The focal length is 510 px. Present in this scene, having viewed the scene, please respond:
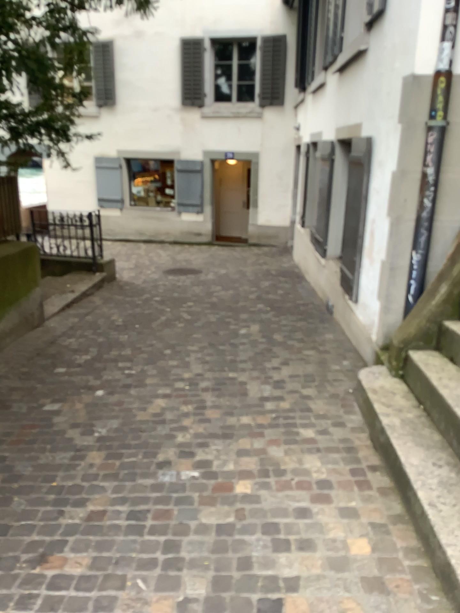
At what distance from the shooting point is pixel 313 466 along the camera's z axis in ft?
8.85

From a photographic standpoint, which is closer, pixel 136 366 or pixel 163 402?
pixel 163 402

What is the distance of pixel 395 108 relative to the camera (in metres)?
3.56

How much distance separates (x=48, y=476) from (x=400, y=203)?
9.44 ft

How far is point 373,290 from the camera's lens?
402 cm

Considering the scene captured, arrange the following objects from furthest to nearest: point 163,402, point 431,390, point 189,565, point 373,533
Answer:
point 163,402, point 431,390, point 373,533, point 189,565

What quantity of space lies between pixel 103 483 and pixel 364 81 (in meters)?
4.13

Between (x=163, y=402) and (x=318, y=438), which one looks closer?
(x=318, y=438)

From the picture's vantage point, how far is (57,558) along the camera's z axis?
6.83ft

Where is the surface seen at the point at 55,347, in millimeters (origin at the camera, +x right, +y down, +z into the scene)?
(-1670, 456, 4855)

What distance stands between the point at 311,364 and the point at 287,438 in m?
1.28

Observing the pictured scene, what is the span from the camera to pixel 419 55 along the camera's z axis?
3215 millimetres

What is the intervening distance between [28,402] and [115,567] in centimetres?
190

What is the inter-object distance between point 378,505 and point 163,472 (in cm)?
110

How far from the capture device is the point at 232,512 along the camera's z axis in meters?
2.35

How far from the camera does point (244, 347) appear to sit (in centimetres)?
470

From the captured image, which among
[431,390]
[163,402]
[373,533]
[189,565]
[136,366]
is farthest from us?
[136,366]

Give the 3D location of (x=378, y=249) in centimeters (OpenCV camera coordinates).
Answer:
(118, -40, 400)

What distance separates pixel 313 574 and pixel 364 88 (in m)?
4.21

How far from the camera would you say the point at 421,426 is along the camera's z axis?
270 centimetres

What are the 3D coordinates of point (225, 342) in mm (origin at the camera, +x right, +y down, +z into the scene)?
(-37, 410, 4855)

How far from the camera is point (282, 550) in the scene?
6.88 feet

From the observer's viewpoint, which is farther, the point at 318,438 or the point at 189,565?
the point at 318,438
